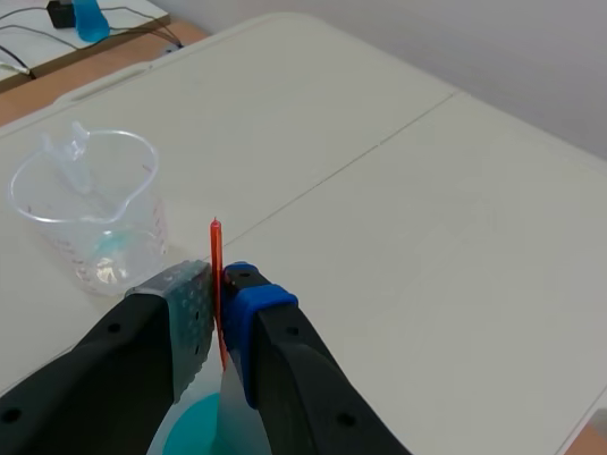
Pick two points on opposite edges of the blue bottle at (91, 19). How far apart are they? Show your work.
Physical size ~ 5.9 cm
Edge pixels: (76, 22), (104, 18)
Size in the image = sqrt((104 - 76)**2 + (22 - 18)**2) = 28 px
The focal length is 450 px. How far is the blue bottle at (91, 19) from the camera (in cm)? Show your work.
Distance = focal length * physical size / size in the image = 450 * 5.9 / 28 = 94.8 cm
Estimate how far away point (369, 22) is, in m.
0.662
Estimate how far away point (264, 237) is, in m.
0.359
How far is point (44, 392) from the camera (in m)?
0.069
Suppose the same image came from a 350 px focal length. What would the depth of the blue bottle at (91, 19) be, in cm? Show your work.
Distance = focal length * physical size / size in the image = 350 * 5.9 / 28 = 73.8 cm
